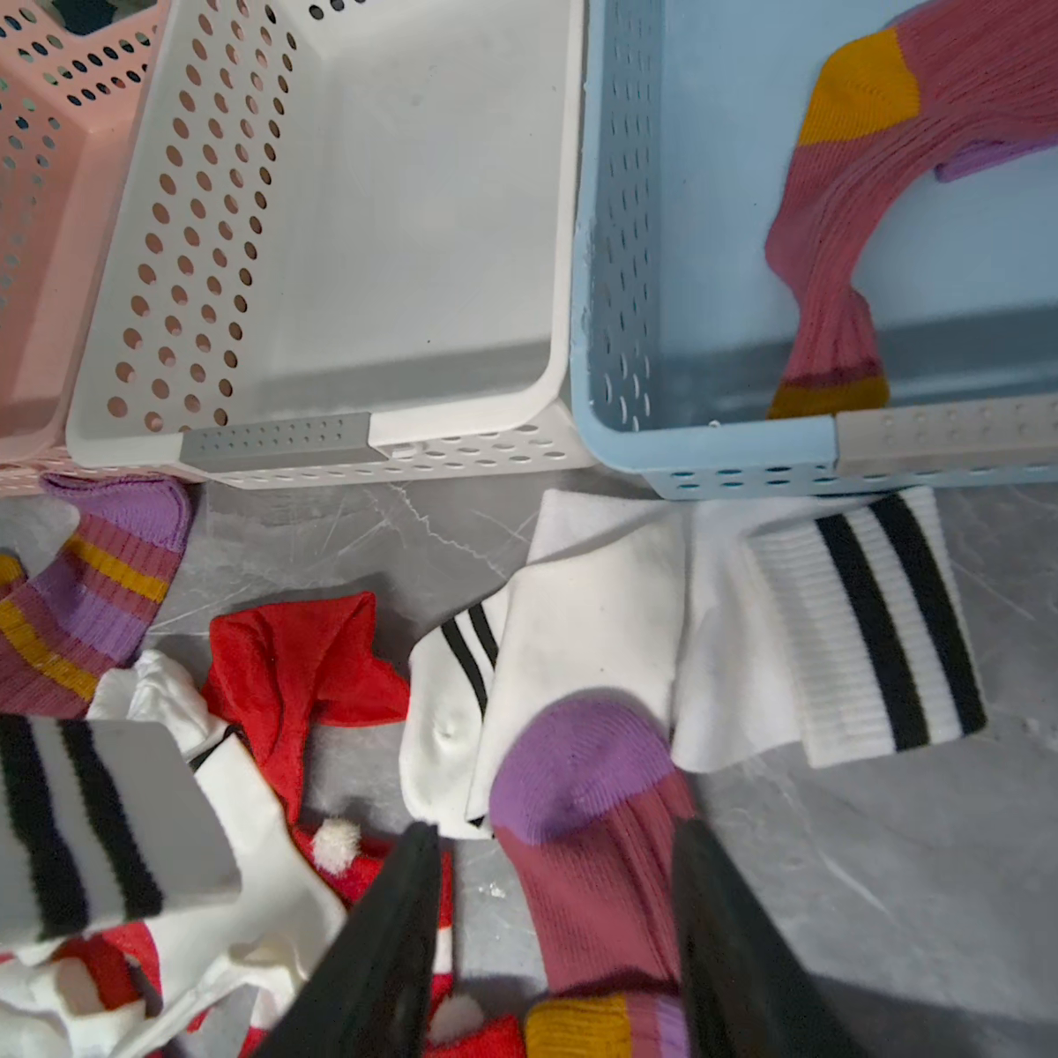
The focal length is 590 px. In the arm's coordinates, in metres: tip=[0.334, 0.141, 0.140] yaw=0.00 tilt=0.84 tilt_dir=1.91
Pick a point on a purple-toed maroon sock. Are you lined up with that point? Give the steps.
Purple-toed maroon sock: pixel (582, 778)
Where the gripper would land if lowered vertically: (664, 785)
Error right in the image ≈ -0.026 m
Error up in the image ≈ 0.001 m
Image right, in the arm's axes = (cos(yaw), sin(yaw)) = (cos(0.00), sin(0.00)) = (1.000, 0.000)
Image up, in the arm's axes = (-sin(yaw), cos(yaw)) = (0.000, 1.000)
Move = error right × image right + error up × image up = -0.026 × (1.000, 0.000) + 0.001 × (0.000, 1.000) = (-0.026, 0.001) m
Target = tip + move = (0.334, 0.141) + (-0.026, 0.001) = (0.308, 0.142) m
Distance to move = √((-0.026)² + 0.001²) = 0.026 m
Lined up (within 0.02 m)? 0.026 ≥ 0.02, so no
